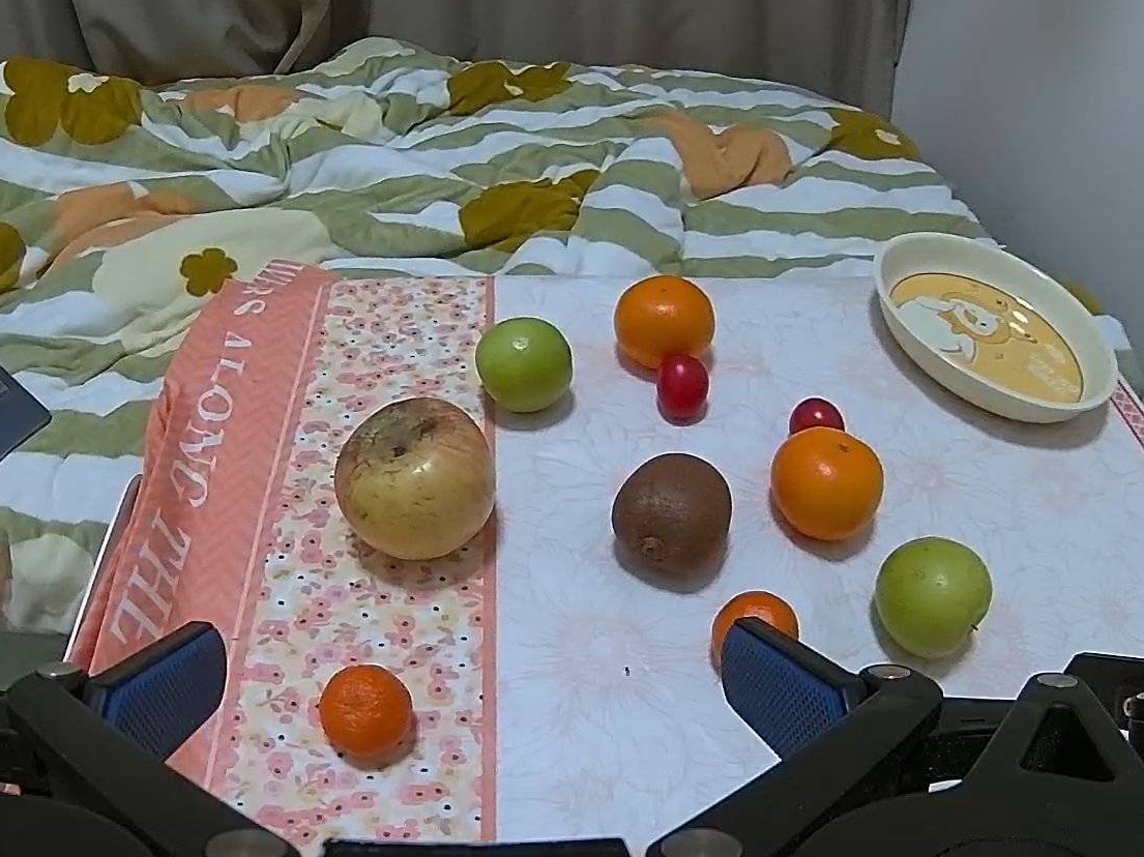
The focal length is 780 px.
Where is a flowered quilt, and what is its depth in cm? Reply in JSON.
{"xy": [370, 167], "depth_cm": 98.6}
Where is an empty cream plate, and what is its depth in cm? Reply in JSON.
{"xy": [998, 326], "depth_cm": 47.2}
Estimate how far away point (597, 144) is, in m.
1.037
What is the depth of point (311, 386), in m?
0.445
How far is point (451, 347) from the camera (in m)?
0.465
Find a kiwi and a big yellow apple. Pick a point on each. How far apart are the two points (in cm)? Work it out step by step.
Kiwi: pixel (670, 520), depth ≈ 32.6 cm
Big yellow apple: pixel (415, 477), depth ≈ 31.7 cm
Offset in the image plane ≈ 11.0 cm
Depth offset = 32.6 - 31.7 = 0.9 cm
Total distance = sqrt(offset in the image plane^2 + depth offset^2) = sqrt(11.0^2 + 0.9^2) = 11.0 cm
